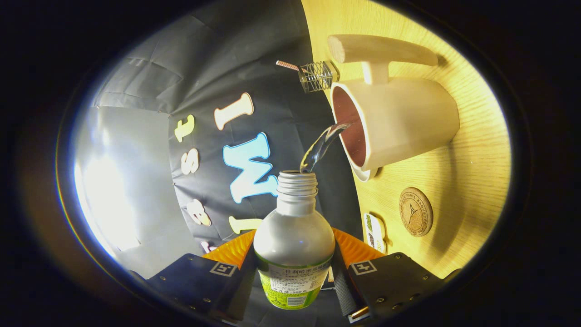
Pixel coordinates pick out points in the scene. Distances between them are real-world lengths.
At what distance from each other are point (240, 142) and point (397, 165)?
2.443 feet

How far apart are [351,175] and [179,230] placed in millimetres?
1616

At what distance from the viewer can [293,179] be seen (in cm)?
10.0

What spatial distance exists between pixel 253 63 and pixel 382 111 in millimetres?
977

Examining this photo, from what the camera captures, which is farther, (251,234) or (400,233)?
(400,233)

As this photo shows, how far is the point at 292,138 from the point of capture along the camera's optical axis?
68.7 centimetres

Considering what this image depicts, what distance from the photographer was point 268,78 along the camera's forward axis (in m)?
0.714

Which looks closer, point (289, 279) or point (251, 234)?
point (289, 279)

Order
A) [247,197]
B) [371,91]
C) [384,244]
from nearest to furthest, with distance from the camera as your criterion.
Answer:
[371,91] < [384,244] < [247,197]

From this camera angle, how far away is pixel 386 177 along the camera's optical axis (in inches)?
10.60

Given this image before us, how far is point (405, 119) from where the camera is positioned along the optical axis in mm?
73

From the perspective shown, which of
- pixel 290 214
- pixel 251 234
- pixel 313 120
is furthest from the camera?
pixel 313 120

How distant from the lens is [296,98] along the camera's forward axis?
676 mm

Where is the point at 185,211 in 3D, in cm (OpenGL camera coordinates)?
(-91.8, -40.5, -95.9)

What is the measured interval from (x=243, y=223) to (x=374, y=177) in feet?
2.475

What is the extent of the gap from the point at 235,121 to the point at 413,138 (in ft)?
2.865

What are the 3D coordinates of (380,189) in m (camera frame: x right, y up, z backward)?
(0.201, -0.054, -0.306)

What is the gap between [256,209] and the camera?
0.750 meters

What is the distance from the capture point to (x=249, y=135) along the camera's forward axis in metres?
0.752

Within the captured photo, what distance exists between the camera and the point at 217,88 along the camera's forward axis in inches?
31.23

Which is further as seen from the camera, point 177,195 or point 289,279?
point 177,195

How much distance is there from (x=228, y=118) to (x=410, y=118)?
36.08 inches

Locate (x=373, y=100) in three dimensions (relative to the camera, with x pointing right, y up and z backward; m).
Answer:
(0.048, 0.049, -0.073)
